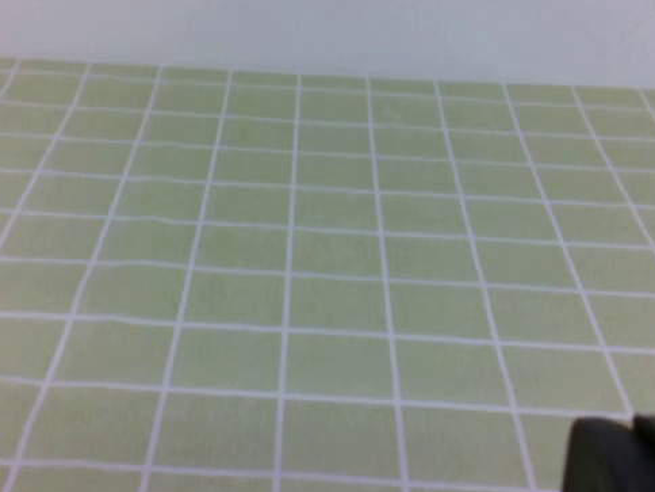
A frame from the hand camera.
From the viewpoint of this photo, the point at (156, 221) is 39.1 cm away.
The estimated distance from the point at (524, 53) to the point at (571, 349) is 22.8 cm.
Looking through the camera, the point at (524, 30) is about 50.4 cm away.
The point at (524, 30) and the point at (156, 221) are 26.0 cm apart.
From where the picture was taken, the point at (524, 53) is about 51.6 cm away.
